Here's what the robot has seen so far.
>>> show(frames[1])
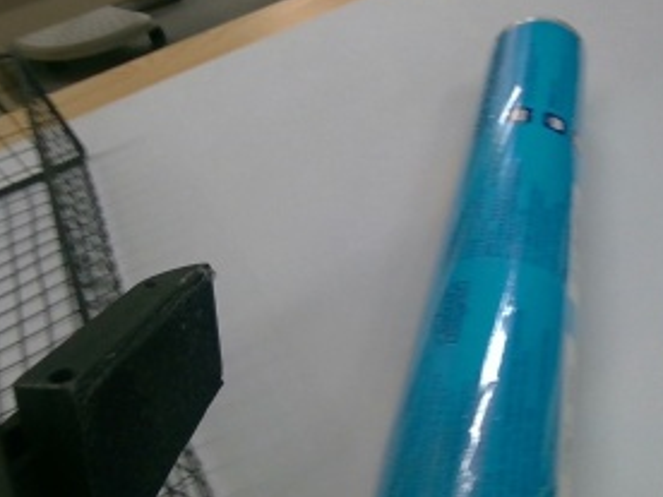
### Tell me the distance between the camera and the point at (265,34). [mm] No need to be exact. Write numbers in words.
Four hundred ninety-four millimetres

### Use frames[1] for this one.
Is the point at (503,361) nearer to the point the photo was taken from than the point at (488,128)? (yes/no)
Yes

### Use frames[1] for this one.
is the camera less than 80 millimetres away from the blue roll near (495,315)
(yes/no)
No

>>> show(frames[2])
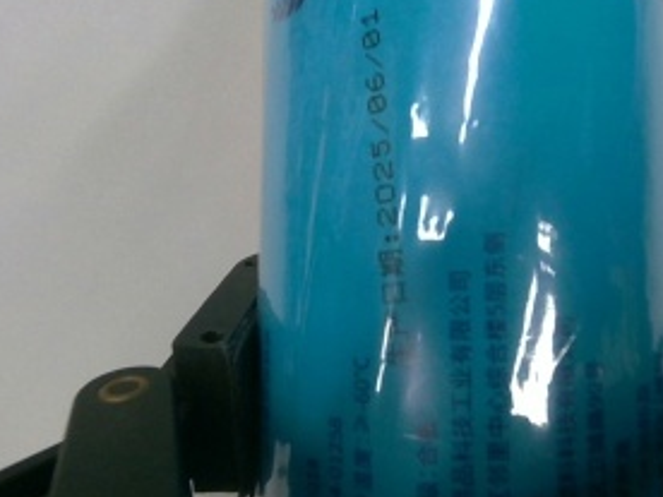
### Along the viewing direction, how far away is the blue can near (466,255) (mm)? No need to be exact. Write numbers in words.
Fifty-five millimetres

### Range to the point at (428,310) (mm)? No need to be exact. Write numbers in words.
Fifty-six millimetres

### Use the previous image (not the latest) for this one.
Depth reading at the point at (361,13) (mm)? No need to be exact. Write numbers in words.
Four hundred seventy-three millimetres

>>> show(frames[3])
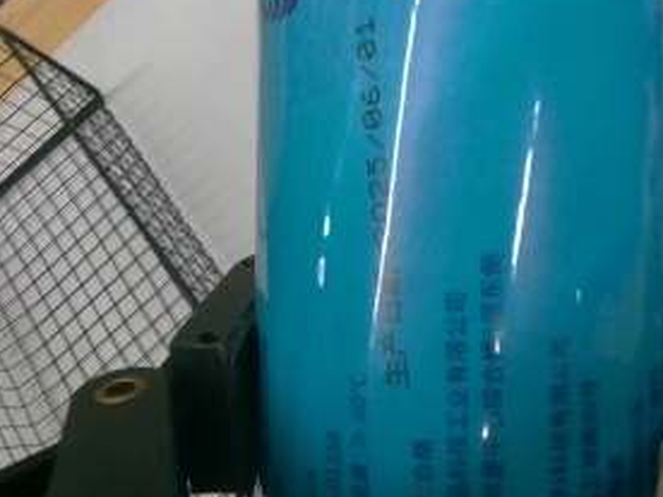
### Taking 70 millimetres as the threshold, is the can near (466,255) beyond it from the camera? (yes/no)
No

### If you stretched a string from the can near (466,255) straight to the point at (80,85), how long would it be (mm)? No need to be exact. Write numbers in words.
Three hundred sixty-three millimetres

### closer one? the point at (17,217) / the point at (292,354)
The point at (292,354)

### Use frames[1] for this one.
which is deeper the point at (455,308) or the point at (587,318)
The point at (587,318)

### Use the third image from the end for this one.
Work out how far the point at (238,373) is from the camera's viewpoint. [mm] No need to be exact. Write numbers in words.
Two hundred forty-four millimetres

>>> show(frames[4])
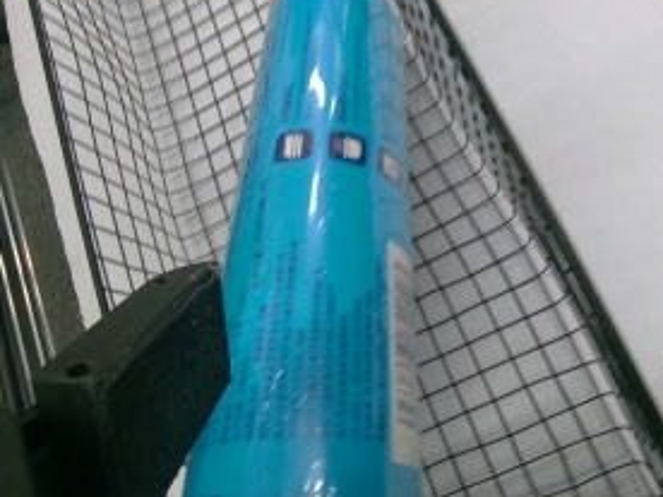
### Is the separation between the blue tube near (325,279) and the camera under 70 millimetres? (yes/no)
No

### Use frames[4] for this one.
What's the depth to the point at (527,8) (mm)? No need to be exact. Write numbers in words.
Two hundred thirty millimetres

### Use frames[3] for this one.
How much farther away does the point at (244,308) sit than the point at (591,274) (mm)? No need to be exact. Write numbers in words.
Twenty-six millimetres

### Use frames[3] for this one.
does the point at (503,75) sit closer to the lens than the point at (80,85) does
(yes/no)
Yes

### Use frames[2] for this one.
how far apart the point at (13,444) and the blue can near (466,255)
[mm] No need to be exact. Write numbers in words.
One hundred twenty-two millimetres

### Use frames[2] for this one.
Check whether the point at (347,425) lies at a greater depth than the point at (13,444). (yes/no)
No

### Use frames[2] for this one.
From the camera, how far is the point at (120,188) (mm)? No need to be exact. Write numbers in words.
One hundred twenty-five millimetres

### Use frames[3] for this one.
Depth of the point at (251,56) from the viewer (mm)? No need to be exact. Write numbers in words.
Three hundred thirty-six millimetres

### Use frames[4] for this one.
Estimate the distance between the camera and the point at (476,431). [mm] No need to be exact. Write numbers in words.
Two hundred millimetres

